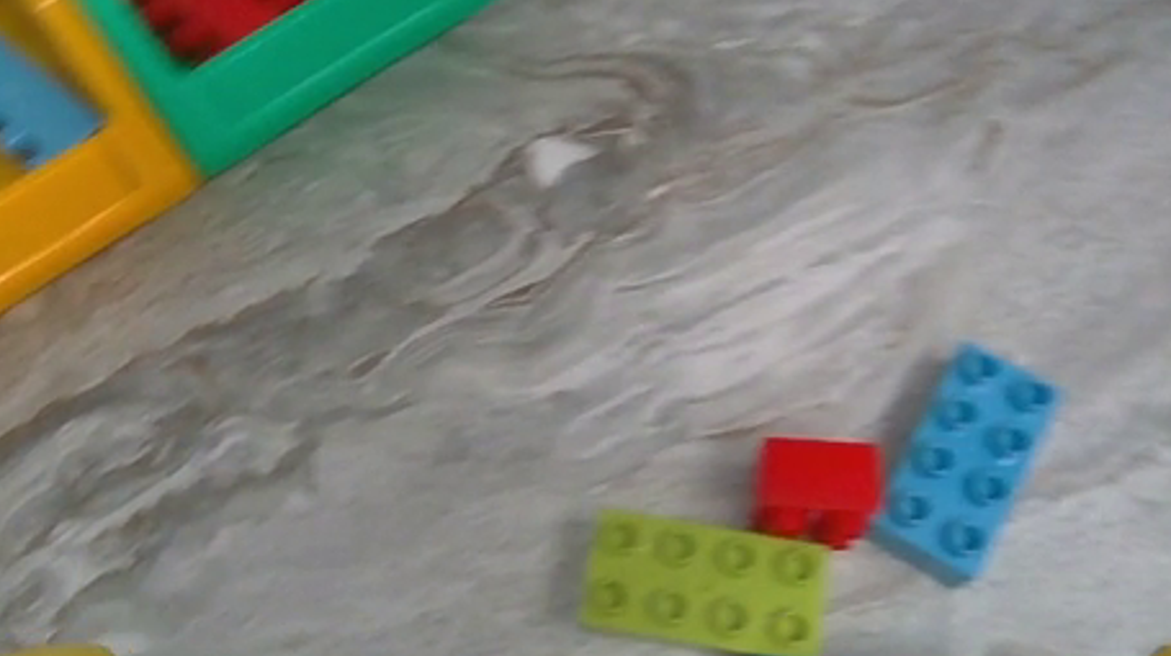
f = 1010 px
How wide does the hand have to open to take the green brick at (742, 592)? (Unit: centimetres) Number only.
3.0
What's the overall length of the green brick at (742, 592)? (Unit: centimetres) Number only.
6.3
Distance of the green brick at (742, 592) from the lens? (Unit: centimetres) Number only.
27.0
